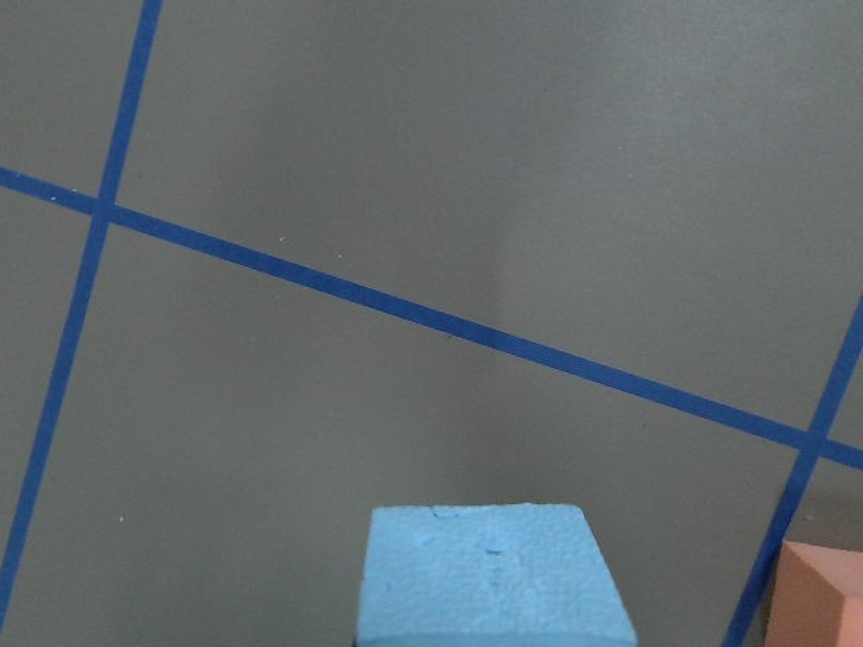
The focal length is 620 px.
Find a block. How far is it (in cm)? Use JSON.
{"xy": [465, 576], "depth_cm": 11.9}
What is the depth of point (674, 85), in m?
0.309
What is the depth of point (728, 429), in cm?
32.1
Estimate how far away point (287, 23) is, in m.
0.322
